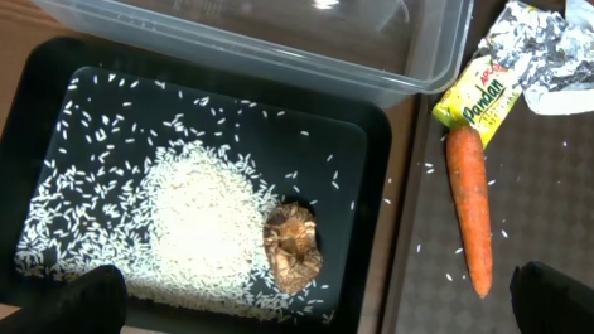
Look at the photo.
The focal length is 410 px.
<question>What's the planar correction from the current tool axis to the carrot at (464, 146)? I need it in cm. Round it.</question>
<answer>11cm right, 7cm down</answer>
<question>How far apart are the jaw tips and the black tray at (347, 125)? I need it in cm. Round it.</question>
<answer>approx. 25cm</answer>
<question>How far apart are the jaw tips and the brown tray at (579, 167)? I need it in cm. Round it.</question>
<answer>approx. 35cm</answer>
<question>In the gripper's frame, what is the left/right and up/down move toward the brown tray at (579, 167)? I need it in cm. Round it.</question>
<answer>23cm right, 11cm down</answer>
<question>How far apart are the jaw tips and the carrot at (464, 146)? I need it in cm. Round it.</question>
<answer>approx. 25cm</answer>
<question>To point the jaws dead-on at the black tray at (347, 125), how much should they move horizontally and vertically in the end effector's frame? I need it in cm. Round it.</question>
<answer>2cm right, 7cm down</answer>
